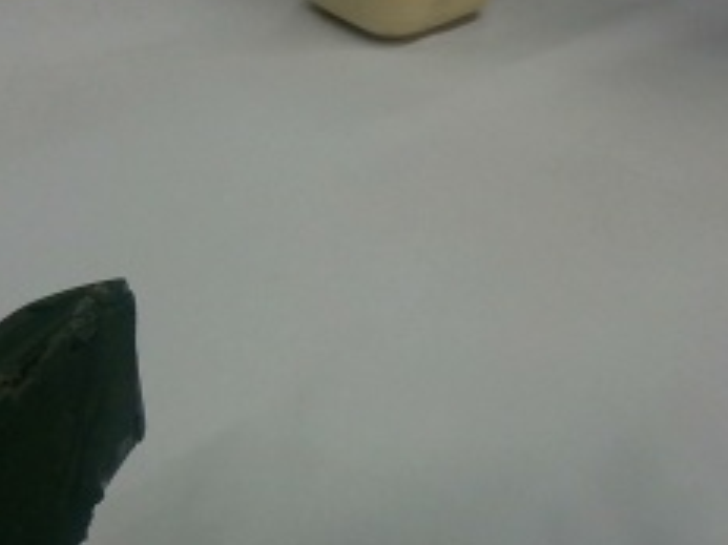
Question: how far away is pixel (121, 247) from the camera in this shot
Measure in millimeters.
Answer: 231 millimeters

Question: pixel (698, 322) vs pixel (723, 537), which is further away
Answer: pixel (698, 322)

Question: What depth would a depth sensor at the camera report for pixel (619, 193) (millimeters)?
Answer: 253 millimeters

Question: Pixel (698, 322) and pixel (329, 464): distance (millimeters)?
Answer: 121 millimeters

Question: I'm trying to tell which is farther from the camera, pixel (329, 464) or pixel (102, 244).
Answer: pixel (102, 244)

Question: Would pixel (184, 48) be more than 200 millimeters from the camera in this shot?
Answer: yes

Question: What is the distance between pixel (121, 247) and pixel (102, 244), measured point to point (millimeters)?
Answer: 7 millimeters

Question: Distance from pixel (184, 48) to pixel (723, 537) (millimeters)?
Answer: 303 millimeters

